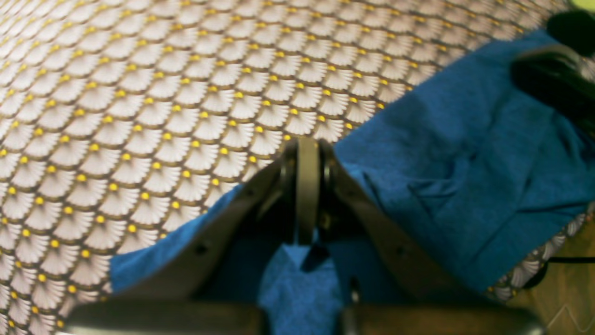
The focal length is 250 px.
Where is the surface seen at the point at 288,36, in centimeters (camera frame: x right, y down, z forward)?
(-1.4, -13.8, 26.2)

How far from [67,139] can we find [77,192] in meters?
0.050

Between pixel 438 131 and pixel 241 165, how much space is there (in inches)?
7.24

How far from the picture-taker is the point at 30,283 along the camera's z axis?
0.639 ft

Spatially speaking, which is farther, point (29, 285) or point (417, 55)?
point (417, 55)

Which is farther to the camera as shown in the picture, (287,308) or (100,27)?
(100,27)

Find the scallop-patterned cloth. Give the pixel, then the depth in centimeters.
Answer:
[140,117], 23.1 centimeters

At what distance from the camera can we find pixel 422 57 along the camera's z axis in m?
0.266

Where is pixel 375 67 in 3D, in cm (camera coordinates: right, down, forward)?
(7.6, -10.5, 26.0)

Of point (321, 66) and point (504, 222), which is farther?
point (321, 66)

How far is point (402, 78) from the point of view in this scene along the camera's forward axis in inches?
10.21

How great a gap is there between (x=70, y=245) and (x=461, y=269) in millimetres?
314

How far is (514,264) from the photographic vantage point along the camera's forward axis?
19.8cm

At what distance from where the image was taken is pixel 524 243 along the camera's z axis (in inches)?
7.89

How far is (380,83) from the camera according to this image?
25.6 centimetres

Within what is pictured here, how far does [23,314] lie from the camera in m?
0.190

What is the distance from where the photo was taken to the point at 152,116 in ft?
0.761

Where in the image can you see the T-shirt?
(469,177)

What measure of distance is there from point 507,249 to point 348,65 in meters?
0.215
